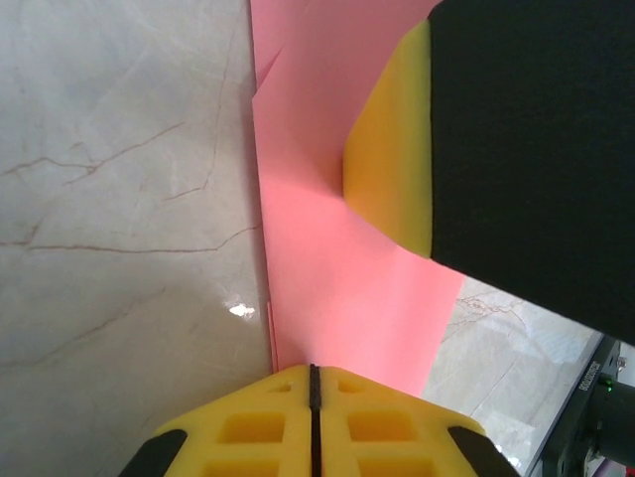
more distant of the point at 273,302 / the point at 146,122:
the point at 273,302
